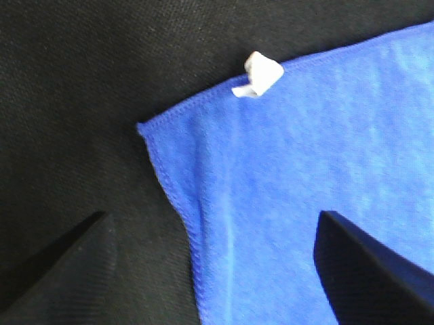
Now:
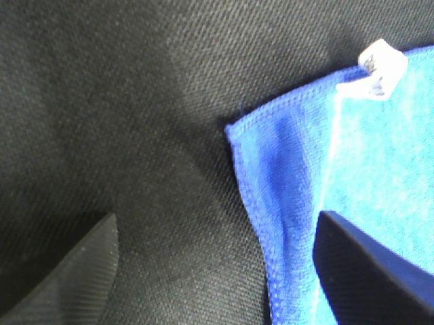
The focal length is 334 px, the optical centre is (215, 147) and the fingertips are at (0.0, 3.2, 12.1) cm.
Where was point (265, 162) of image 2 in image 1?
[178, 151]
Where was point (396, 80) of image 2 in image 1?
[270, 82]
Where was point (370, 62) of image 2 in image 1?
[249, 70]
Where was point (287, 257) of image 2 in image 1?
[203, 230]
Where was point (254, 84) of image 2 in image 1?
[166, 90]
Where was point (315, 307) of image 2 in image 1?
[226, 269]
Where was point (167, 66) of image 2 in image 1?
[90, 78]
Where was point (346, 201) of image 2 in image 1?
[255, 183]
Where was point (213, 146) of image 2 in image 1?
[133, 140]
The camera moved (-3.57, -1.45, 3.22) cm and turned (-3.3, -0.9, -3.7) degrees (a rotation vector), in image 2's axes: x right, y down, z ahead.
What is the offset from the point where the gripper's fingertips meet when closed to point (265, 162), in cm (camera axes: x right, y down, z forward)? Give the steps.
Same point in image 1: (178, 151)
Lens distortion: small
With the camera's turn undone = (178, 151) rotated by (3.3, 0.9, 3.7) degrees = (184, 130)
Disparity in x = 184 - 265 = -81 px
Pixels from centre = 184 - 215 = -31 px
Depth = (focal length * move right - pixels from centre * move ahead) / disparity = (334 * (-3.57) - (-31) * 3.22) / (-81) = (-1192.38 - (-99.82)) / (-81) = -1092.56 / (-81) = 13.5 cm
Right of the camera = (x - centre x) * depth / focal length = (265 - 215) * 13.5 / 334 = 2.0 cm
Down from the camera = (y - centre y) * depth / focal length = (162 - 147) * 13.5 / 334 = 0.6 cm
From the fingertips = (right, down, depth) - fingertips = (2.0, 0.6, 13.5) - (0.0, 3.2, 12.1) = (2.0, -2.6, 1.4) cm
Between the fingers? no
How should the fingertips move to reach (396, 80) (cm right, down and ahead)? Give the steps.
Same point in image 1: (270, 82)
Lens distortion: small
With the camera's turn undone = (270, 82) rotated by (3.3, 0.9, 3.7) degrees = (281, 66)
Disparity in x = 281 - 396 = -115 px
Pixels from centre = 281 - 215 = 66 px
Depth = (focal length * move right - pixels from centre * move ahead) / disparity = (334 * (-3.57) - 66 * 3.22) / (-115) = (-1192.38 - 212.52) / (-115) = -1404.9 / (-115) = 12.2 cm
Right of the camera = (x - centre x) * depth / focal length = (396 - 215) * 12.2 / 334 = 6.6 cm
Down from the camera = (y - centre y) * depth / focal length = (80 - 147) * 12.2 / 334 = -2.4 cm
From the fingertips = (right, down, depth) - fingertips = (6.6, -2.4, 12.2) - (0.0, 3.2, 12.1) = (6.6, -5.6, 0.1) cm
Between the fingers? no
